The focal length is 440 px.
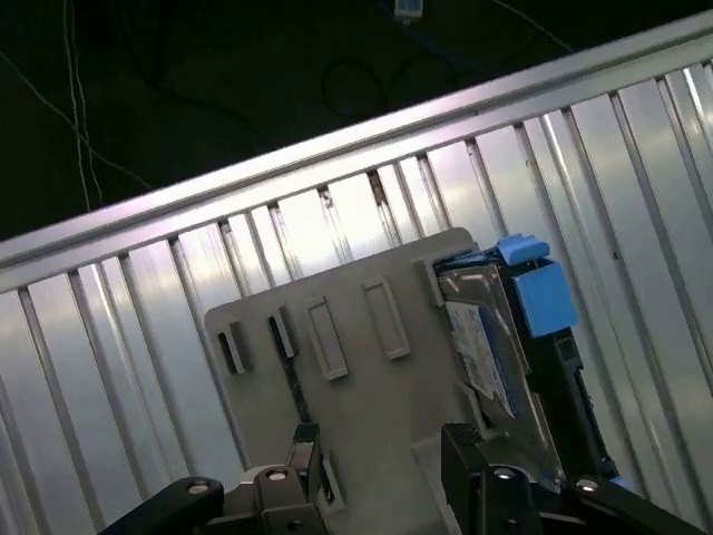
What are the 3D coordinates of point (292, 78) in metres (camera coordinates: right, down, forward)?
(-0.162, -0.511, 1.162)

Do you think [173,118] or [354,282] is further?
[173,118]

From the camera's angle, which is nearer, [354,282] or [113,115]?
[354,282]

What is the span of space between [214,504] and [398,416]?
234 millimetres

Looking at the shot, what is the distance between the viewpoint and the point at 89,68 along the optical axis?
3.818 ft

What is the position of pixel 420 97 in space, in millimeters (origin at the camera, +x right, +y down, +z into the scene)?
(176, -462, 1166)

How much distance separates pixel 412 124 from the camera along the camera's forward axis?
1.110 ft

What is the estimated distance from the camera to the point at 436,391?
0.323 meters

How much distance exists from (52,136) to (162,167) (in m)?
0.306

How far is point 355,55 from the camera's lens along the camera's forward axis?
1162mm

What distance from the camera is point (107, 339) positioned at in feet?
1.083

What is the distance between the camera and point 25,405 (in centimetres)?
32.7

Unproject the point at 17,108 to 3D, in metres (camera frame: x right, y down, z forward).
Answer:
(-0.896, -0.436, 1.163)

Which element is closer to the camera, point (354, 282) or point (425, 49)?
point (354, 282)

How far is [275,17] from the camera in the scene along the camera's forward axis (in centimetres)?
116.1

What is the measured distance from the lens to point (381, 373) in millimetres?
323

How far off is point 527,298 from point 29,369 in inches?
13.90

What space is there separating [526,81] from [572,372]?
9.84 inches

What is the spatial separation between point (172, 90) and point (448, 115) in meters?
1.053

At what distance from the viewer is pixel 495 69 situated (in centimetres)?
116.9

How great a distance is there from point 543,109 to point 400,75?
91.5 cm
